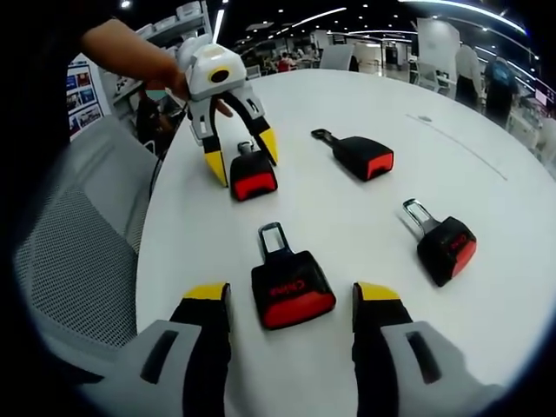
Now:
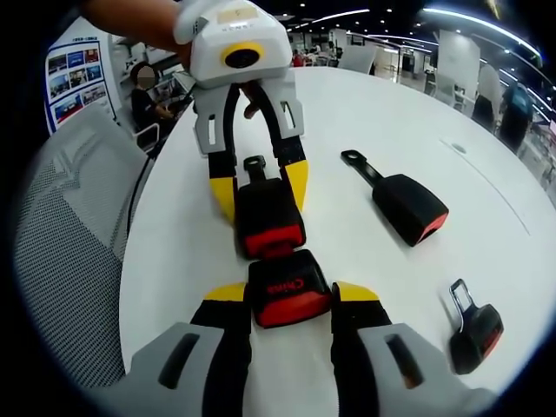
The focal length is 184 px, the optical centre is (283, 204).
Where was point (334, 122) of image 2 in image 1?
[308, 113]
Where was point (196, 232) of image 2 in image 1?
[202, 197]
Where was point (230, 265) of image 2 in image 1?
[228, 210]
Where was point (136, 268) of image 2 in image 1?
[154, 232]
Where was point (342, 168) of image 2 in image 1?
[312, 142]
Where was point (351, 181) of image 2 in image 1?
[318, 149]
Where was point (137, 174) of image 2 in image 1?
[148, 173]
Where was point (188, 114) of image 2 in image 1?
[184, 125]
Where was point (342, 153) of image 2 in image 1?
[312, 132]
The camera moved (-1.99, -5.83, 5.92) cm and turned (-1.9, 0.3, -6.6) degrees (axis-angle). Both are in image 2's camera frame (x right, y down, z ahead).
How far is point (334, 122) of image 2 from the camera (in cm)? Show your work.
Match in image 1: (308, 113)
Lens distortion: too large to triangulate
Depth ~ 32.5 cm
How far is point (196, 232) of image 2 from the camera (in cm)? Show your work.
Match in image 1: (202, 197)
Lens distortion: too large to triangulate
Depth ~ 17.0 cm
